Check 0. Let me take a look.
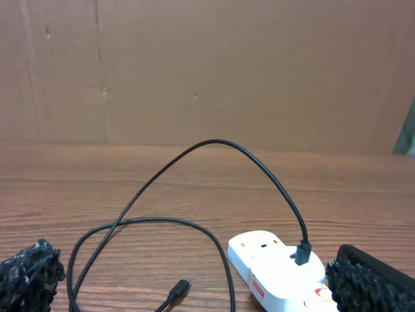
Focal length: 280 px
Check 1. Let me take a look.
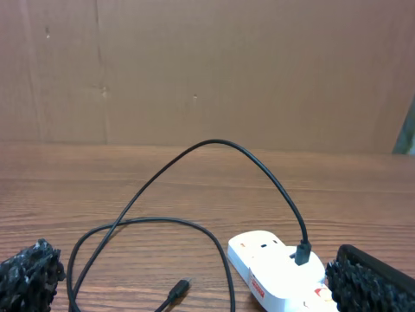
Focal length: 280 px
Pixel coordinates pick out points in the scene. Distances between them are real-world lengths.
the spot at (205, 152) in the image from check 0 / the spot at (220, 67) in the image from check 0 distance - 18.0 centimeters
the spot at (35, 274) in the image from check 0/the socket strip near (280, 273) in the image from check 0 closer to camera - the spot at (35, 274) in the image from check 0
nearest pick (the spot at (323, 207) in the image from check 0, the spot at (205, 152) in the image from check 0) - the spot at (323, 207) in the image from check 0
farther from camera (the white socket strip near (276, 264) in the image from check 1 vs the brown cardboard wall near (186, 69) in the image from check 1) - the brown cardboard wall
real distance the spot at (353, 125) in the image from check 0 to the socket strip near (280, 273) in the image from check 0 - 49.0 centimeters
